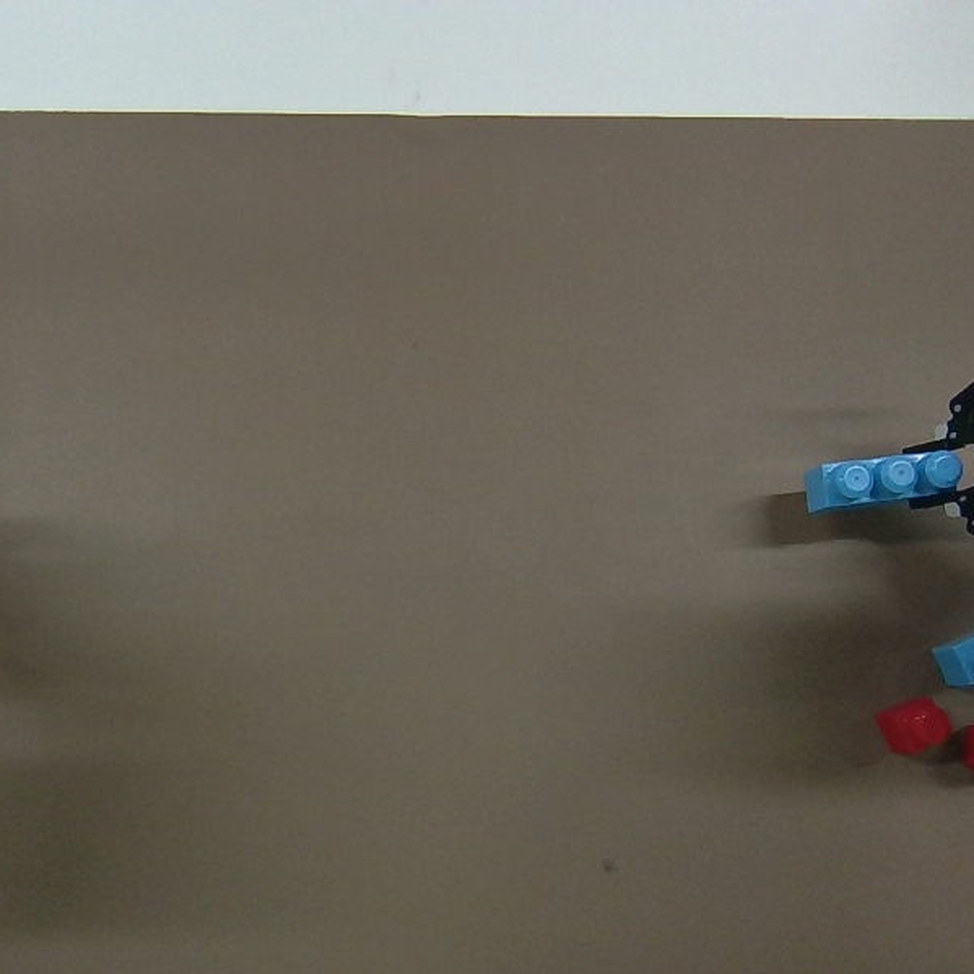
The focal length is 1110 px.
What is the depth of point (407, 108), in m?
0.901
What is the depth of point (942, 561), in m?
0.854
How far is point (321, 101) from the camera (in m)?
0.902
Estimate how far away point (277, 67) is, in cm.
91.0
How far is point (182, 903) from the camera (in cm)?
83.3
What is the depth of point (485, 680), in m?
0.849
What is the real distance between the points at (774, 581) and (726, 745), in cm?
13.2
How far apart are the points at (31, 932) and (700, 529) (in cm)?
59.2
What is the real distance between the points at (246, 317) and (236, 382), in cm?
5.4
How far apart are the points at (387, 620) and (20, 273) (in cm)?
40.2
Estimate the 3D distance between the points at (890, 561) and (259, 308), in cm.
52.9
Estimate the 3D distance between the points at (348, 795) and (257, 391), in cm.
32.2
